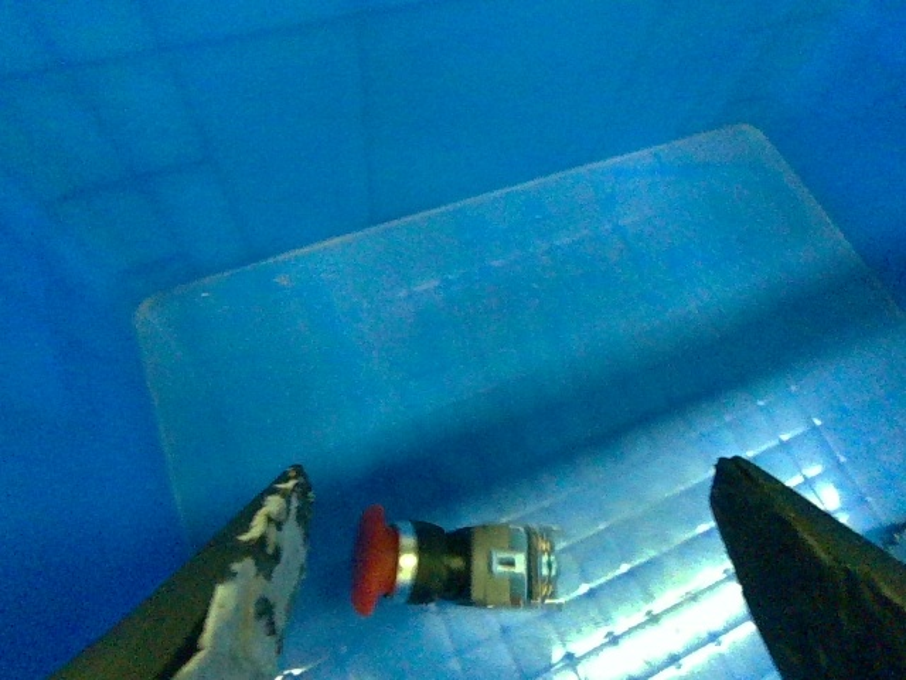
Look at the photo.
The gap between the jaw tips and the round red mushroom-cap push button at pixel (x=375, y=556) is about 12.2 centimeters.
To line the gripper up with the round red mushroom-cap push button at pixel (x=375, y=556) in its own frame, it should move 4.1 centimeters left and 9.4 centimeters down.
